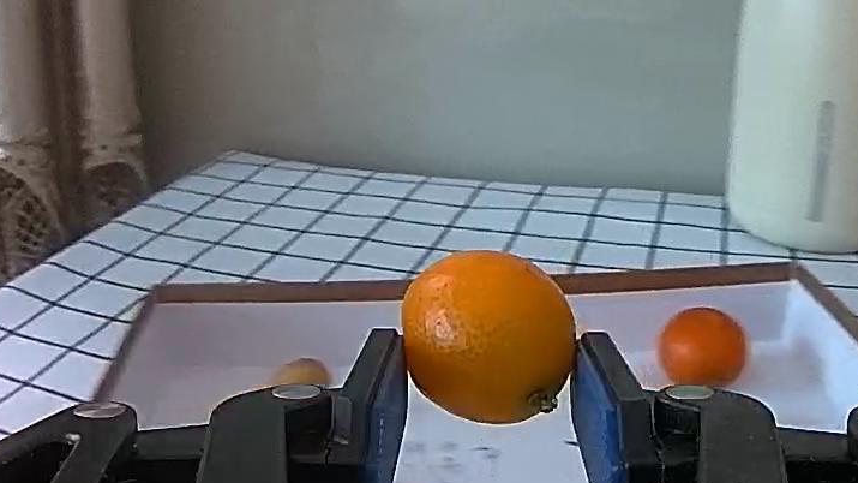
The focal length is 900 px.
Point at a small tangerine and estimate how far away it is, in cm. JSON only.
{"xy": [701, 345], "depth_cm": 40.1}
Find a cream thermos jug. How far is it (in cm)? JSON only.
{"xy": [833, 48], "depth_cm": 53.7}
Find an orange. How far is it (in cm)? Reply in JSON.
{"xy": [487, 351], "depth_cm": 14.2}
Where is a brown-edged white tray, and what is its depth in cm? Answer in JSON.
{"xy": [833, 349], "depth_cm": 40.4}
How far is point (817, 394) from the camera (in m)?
0.403
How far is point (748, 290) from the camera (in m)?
0.447
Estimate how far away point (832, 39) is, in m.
0.537
